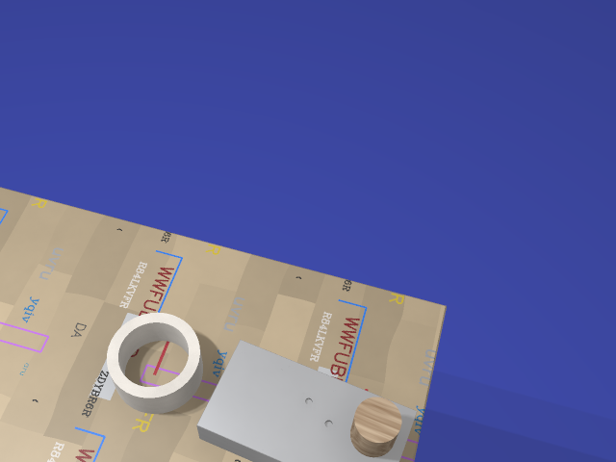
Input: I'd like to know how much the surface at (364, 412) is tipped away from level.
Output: 0°
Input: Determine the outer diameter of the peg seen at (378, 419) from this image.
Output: 4.7 cm
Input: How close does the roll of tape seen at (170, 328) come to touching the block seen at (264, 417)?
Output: 2.8 cm
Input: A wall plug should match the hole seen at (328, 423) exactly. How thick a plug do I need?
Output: 0.8 cm
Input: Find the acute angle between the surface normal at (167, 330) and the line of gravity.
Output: 90°
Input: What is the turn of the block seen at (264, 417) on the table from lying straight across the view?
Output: 23°
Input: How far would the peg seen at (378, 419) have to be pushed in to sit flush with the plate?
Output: 4.7 cm
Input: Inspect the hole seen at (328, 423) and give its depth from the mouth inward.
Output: 0.4 cm
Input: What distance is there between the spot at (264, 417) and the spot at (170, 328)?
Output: 14.9 cm
